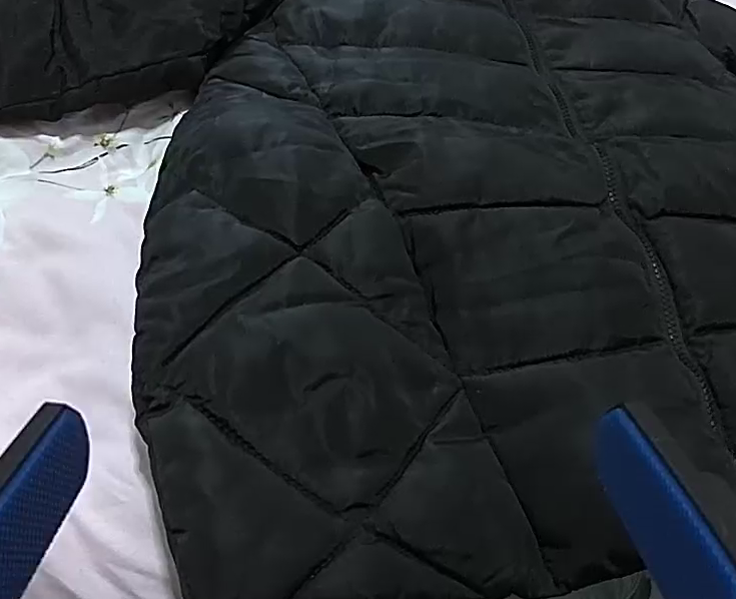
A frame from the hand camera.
viewer distance to the spot at pixel (415, 9)	39.3 centimetres
point-to-point distance the spot at pixel (286, 423)–the spot at pixel (348, 458)	2.6 centimetres
the spot at pixel (230, 316) distance from lens	23.6 centimetres
the spot at pixel (84, 376) camera distance	23.7 centimetres
measured distance the spot at pixel (620, 212) to the spot at pixel (230, 316)	20.6 centimetres
